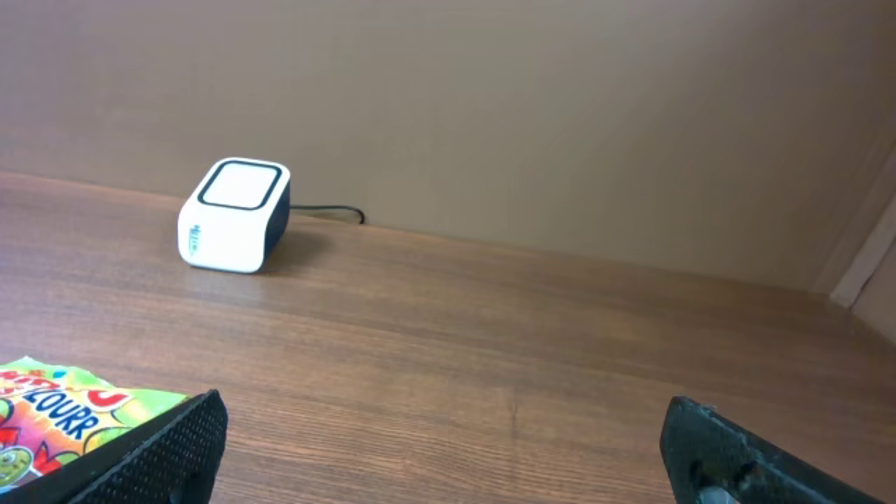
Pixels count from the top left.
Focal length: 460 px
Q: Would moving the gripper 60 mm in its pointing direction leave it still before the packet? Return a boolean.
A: True
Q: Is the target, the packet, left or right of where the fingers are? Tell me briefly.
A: Left.
